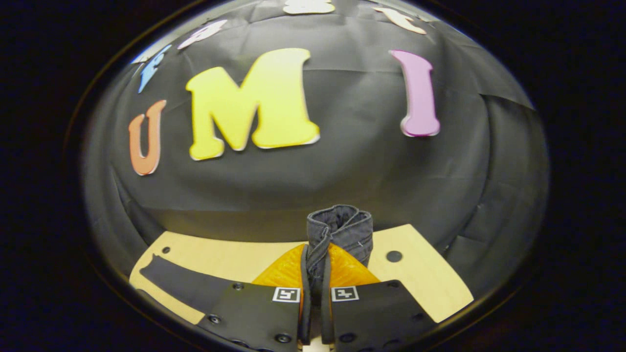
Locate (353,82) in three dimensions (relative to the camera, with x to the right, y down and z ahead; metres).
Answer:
(0.106, -0.292, 0.333)

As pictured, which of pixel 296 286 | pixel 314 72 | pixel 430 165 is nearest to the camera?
pixel 296 286

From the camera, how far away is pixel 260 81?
31.9 centimetres

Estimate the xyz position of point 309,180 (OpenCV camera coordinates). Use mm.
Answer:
(-13, 3, 443)

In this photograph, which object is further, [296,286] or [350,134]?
[350,134]

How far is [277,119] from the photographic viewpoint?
36.5 cm

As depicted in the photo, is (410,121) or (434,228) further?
(434,228)

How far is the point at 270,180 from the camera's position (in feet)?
1.431

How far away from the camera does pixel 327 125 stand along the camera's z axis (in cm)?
37.9

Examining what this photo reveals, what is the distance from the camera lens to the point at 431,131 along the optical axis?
373 millimetres

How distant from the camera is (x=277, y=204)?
18.10 inches

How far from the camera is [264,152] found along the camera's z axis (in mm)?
404

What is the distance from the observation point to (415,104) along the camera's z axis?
0.343 m

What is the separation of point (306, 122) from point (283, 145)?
0.089m

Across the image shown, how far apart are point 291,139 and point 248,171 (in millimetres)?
162

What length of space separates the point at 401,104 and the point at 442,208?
1.627 ft

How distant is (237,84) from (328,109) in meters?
0.264

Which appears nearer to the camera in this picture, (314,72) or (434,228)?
(314,72)

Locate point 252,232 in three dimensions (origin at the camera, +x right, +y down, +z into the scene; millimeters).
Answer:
(-215, 210, 494)

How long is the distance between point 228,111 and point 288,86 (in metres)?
0.180

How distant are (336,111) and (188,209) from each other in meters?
0.644

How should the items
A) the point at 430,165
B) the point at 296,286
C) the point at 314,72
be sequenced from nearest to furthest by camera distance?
the point at 296,286 < the point at 314,72 < the point at 430,165

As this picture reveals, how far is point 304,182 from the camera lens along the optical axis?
444mm
